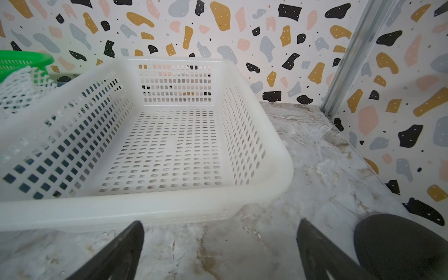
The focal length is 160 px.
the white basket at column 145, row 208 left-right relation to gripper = left
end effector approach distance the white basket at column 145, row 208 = 0.4 inches
